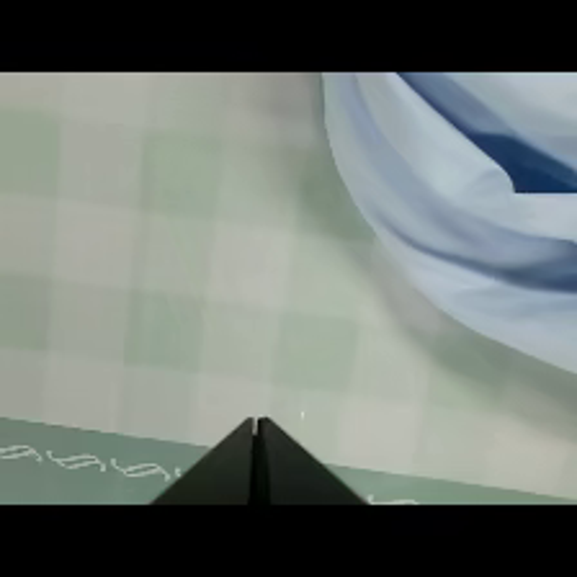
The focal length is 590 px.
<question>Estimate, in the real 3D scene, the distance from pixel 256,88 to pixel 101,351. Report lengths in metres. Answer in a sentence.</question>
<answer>Pixel 101,351 lies at a distance from pixel 256,88 of about 0.155 m.</answer>
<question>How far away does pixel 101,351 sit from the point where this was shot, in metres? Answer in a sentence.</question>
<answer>Along the camera's viewing axis, pixel 101,351 is 0.316 m out.</answer>
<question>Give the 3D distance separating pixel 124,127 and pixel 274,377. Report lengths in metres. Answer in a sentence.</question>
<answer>The distance from pixel 124,127 to pixel 274,377 is 0.147 m.</answer>
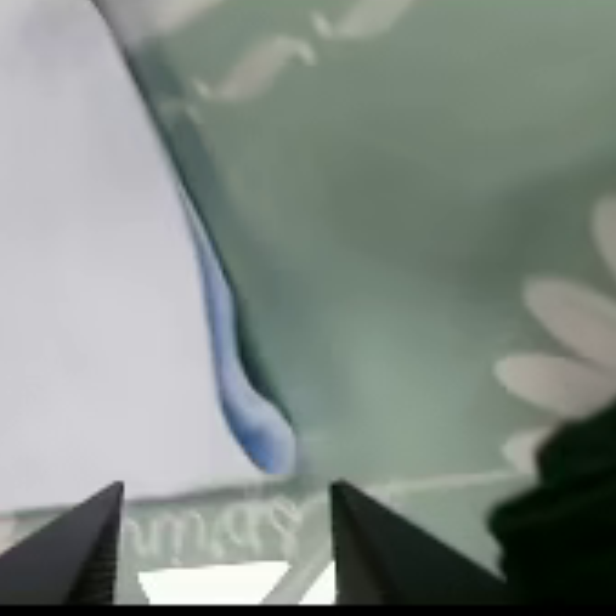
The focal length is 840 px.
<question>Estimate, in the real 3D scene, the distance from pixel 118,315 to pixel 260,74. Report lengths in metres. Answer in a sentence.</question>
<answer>Pixel 260,74 lies at a distance from pixel 118,315 of about 0.092 m.</answer>
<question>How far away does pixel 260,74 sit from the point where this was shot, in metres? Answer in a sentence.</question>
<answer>Along the camera's viewing axis, pixel 260,74 is 0.203 m out.</answer>
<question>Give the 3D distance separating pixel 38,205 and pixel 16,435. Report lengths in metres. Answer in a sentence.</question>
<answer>The distance from pixel 38,205 to pixel 16,435 is 0.099 m.</answer>
